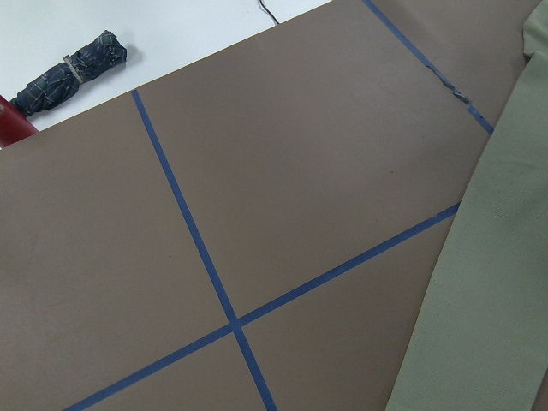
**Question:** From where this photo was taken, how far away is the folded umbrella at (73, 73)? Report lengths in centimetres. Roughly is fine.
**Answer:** Somewhere near 74 cm.

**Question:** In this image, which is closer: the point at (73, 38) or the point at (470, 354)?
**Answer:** The point at (470, 354) is closest.

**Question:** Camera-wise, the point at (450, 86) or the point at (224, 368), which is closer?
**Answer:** The point at (224, 368), by the look of it.

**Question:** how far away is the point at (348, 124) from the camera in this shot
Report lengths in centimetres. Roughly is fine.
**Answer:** Roughly 55 cm from the viewpoint.

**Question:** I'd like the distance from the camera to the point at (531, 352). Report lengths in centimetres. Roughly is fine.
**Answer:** Somewhere near 40 cm.

